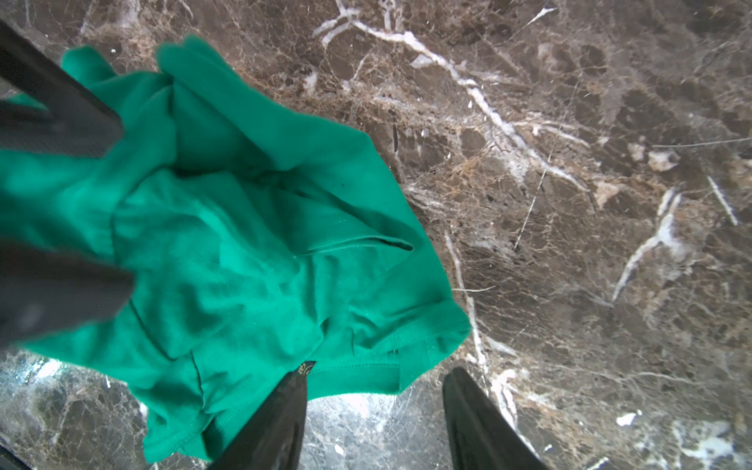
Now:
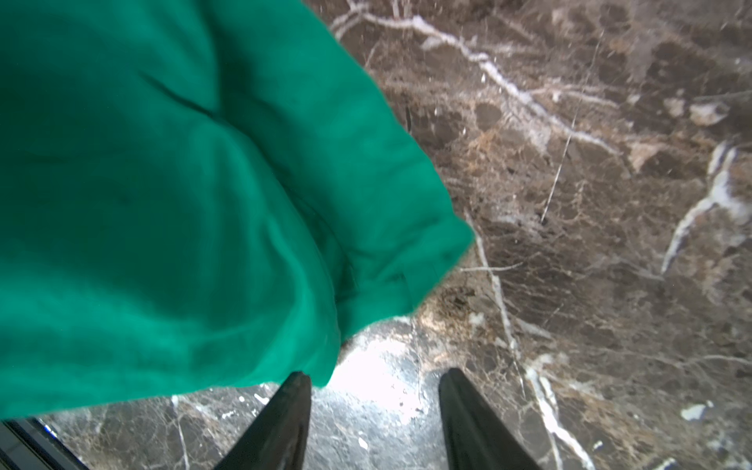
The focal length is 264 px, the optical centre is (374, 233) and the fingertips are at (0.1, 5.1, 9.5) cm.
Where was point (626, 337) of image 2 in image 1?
[579, 355]
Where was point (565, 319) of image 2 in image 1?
[529, 338]
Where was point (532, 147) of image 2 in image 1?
[511, 177]
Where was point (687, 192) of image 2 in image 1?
[639, 231]
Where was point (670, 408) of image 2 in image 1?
[608, 416]
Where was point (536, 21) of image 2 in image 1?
[523, 53]
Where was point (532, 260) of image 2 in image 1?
[504, 284]
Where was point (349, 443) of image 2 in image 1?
[326, 449]
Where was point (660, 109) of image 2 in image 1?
[625, 152]
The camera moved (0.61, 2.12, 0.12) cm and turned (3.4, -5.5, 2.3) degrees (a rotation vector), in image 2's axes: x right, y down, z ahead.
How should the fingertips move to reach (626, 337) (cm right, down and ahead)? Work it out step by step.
In image 1: (579, 355)
Lens distortion: small
Without the rotation = (579, 355) rotated by (-3.4, 5.5, -2.3) degrees = (636, 377)
Shift in y = 377 - 337 = 40 px
Pixels from centre = 377 - 233 = 144 px
Depth = (focal length * move down - pixels from centre * move ahead) / shift = (264 * 2.12 - 144 * 0.12) / 40 = (559.68 - 17.28) / 40 = 542.4 / 40 = 13.6 cm
Right of the camera: about 13.1 cm
Down from the camera: about 5.0 cm
Offset = (right, down, depth) - fingertips = (13.1, 5.0, 13.6) - (0.1, 5.1, 9.5) = (13.0, -0.1, 4.1) cm
Between the fingers? no
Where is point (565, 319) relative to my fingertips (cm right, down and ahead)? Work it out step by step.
In image 1: (529, 338)
Lens distortion: small
Without the rotation = (529, 338) rotated by (-3.4, 5.5, -2.3) degrees = (575, 357)
Shift in y = 357 - 319 = 38 px
Pixels from centre = 357 - 233 = 124 px
Depth = (focal length * move down - pixels from centre * move ahead) / shift = (264 * 2.12 - 124 * 0.12) / 38 = (559.68 - 14.88) / 38 = 544.8 / 38 = 14.3 cm
Right of the camera: about 10.4 cm
Down from the camera: about 4.4 cm
Offset = (right, down, depth) - fingertips = (10.4, 4.4, 14.3) - (0.1, 5.1, 9.5) = (10.3, -0.7, 4.8) cm
Between the fingers? no
